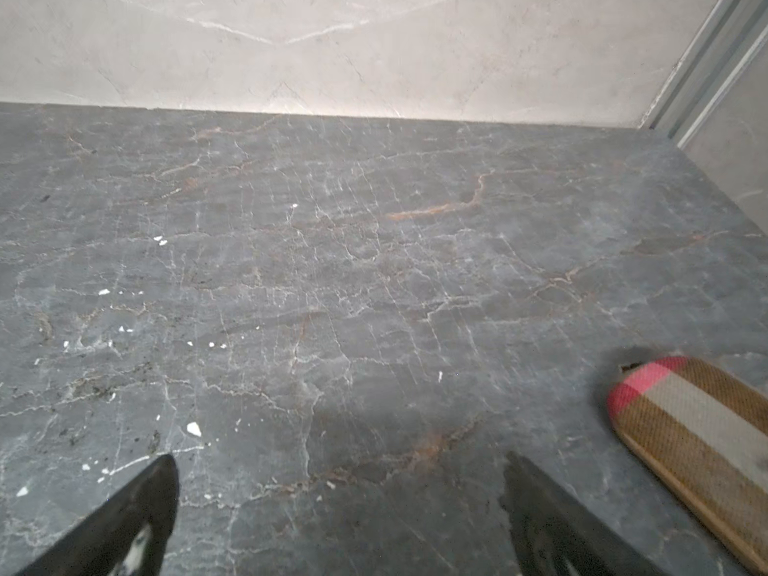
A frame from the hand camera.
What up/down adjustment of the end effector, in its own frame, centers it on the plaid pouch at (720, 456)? 3.1 cm down
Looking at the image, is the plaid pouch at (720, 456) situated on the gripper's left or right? right
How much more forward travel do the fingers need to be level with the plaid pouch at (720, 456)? about 2.9 cm
